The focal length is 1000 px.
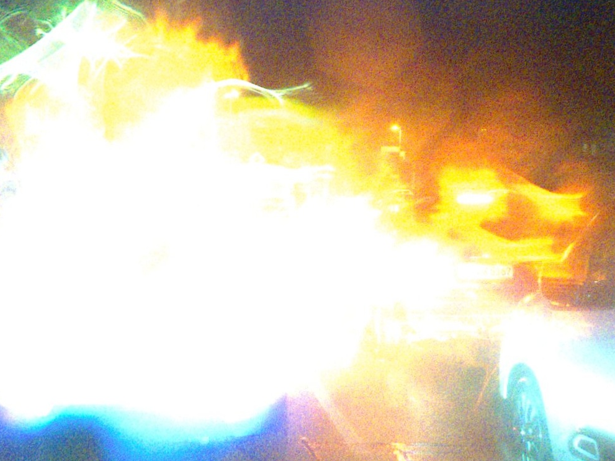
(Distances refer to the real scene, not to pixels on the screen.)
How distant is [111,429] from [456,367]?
17.3 feet

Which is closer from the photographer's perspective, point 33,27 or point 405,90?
point 33,27

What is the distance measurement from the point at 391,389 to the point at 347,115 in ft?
136

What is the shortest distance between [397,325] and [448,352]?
55 cm

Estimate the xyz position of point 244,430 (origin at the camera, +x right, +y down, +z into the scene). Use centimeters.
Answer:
(-35, 106, 559)

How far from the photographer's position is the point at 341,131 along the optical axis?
50.1m

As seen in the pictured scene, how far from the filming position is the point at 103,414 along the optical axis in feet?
17.8

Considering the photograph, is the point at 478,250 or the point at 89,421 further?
the point at 478,250

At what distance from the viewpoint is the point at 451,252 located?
9974 mm

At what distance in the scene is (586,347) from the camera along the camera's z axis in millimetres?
5122

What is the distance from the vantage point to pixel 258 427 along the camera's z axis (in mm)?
5581

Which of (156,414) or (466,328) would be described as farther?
(466,328)

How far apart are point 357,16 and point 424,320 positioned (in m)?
40.8

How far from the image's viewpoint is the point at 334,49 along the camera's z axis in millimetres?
49647

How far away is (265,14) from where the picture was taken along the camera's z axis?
161 ft

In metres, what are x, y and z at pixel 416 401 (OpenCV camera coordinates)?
(0.89, 1.34, 8.46)

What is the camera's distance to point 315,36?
49.5 metres

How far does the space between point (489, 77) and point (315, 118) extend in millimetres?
13009

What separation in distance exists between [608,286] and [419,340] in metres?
5.10

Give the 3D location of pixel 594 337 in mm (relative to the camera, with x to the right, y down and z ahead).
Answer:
(1387, 492, 5055)

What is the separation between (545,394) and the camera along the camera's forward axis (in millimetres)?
5677

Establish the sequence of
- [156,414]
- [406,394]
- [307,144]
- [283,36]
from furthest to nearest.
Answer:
[283,36] → [307,144] → [406,394] → [156,414]

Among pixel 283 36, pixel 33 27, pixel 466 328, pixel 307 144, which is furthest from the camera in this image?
pixel 283 36
